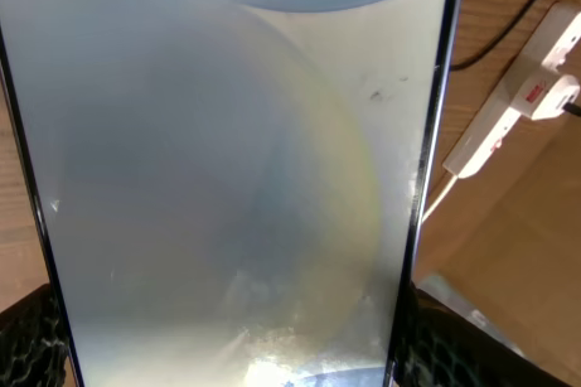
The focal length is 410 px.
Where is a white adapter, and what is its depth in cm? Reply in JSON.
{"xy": [532, 92], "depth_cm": 40.4}
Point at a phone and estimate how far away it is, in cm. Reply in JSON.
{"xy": [224, 59], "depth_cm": 6.7}
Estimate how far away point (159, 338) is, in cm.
8.5
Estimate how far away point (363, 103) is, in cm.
7.1
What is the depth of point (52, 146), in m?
0.069
